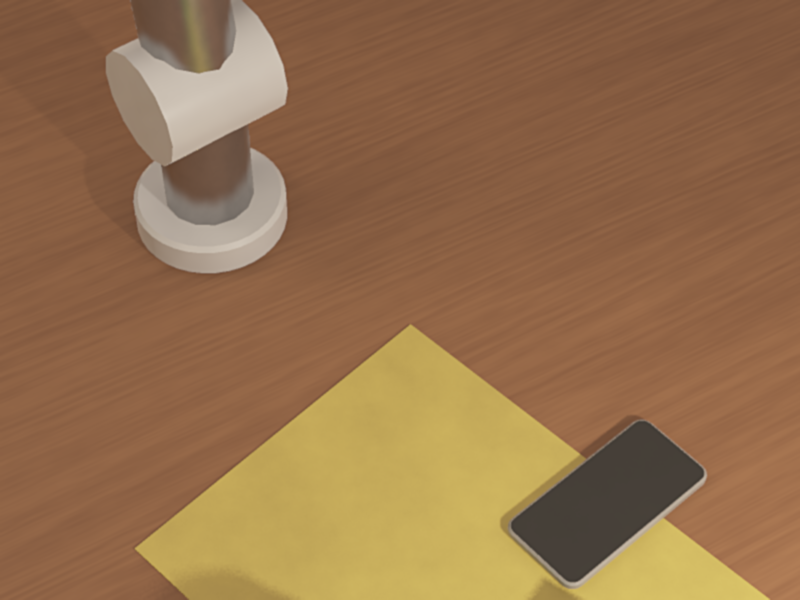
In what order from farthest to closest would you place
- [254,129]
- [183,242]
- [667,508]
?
[254,129]
[183,242]
[667,508]

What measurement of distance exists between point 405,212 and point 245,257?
15.6 cm

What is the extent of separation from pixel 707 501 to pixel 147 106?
0.549m

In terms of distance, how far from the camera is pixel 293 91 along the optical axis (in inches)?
65.72

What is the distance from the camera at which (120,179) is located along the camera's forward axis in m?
1.595

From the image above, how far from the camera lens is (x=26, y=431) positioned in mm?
1419

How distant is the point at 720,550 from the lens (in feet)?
4.442

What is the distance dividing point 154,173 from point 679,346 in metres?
0.490

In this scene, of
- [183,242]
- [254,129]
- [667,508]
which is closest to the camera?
[667,508]

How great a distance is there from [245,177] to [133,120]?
0.115m

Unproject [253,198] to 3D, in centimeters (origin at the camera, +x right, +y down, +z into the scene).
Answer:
(-13.0, -9.0, 153.5)

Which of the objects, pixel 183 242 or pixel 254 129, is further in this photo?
pixel 254 129

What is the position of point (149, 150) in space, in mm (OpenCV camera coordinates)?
(-209, -124, 1440)

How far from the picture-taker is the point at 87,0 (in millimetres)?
1749

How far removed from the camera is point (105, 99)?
1661 millimetres

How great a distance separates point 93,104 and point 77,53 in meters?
0.074

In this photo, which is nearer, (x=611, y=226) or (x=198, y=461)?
(x=198, y=461)

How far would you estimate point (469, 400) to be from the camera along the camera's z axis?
1.440m

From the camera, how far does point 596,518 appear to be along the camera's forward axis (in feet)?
4.462

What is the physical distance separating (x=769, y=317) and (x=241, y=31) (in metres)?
0.515

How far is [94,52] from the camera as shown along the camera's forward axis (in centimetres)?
170.1

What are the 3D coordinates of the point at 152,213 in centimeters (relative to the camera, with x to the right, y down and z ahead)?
(-21.8, -7.6, 152.3)
